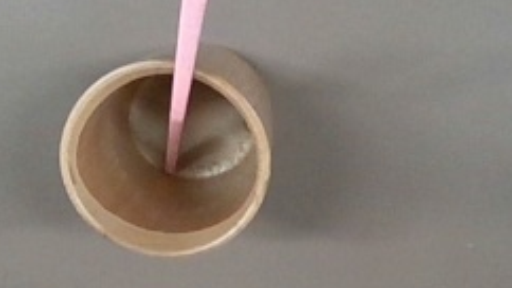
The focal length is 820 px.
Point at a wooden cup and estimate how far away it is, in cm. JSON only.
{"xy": [153, 210], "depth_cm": 37.7}
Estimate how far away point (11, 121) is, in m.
0.46
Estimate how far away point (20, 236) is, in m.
0.47
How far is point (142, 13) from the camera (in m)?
0.43
